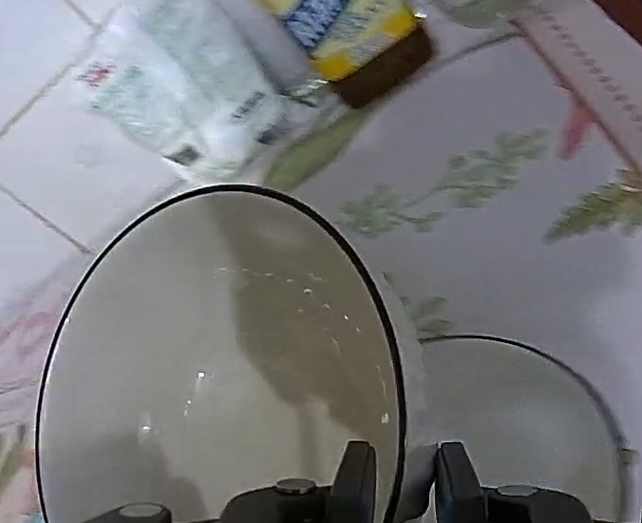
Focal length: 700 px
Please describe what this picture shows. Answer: A robotic gripper is positioned over two pale, dark-rimmed vessels on a surface with a leafy pattern, with some packaging lying behind them.
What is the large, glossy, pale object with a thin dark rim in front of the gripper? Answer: A large bowl or basin
Which is the closer of the two, the spot at pixel column 609, row 468 or the spot at pixel column 626, row 100? Answer: The spot at pixel column 609, row 468
Relative to the camera, is the spot at pixel column 396, row 176 farther off than the white bowl at column 525, row 414? Answer: Yes
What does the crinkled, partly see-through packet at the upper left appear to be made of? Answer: Thin plastic
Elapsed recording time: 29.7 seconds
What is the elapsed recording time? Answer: The elapsed recording time is 29.7 seconds.
